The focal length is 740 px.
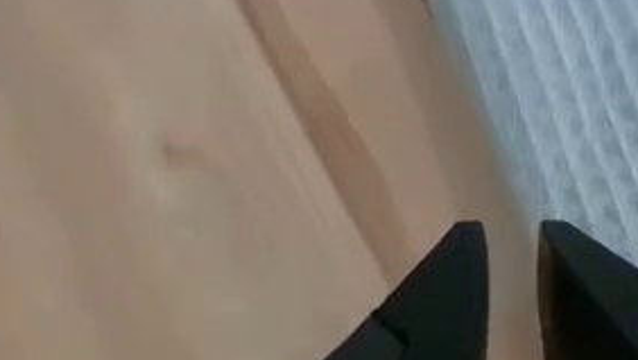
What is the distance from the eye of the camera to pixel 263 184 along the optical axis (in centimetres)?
19.6

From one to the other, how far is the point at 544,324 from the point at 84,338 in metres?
0.143

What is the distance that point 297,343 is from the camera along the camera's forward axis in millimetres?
187

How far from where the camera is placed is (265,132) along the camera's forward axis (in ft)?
0.649

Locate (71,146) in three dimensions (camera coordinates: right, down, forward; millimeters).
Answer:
(-66, -10, 217)

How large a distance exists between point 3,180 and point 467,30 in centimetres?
13.4

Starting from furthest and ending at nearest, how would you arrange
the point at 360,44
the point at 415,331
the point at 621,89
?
the point at 360,44, the point at 621,89, the point at 415,331

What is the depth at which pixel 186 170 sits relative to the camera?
8.03 inches

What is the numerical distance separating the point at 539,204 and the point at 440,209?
0.024 metres

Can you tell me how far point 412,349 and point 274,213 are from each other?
0.127 meters

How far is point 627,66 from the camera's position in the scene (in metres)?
0.168

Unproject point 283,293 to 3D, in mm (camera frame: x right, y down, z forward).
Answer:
(-8, 28, 190)

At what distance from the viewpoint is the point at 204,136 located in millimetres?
204

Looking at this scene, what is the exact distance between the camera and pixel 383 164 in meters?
0.186

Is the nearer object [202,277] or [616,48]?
[616,48]

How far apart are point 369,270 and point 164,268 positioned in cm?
5.5

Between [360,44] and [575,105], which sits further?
[360,44]

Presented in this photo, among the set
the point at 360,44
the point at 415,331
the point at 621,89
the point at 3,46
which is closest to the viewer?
the point at 415,331

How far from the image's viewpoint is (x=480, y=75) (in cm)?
18.0

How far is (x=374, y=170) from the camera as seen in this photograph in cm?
18.6

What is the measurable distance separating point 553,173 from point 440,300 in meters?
0.102

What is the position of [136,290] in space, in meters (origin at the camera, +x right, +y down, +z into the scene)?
(-0.046, 0.028, 0.204)

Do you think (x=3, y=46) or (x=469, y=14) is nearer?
(x=469, y=14)
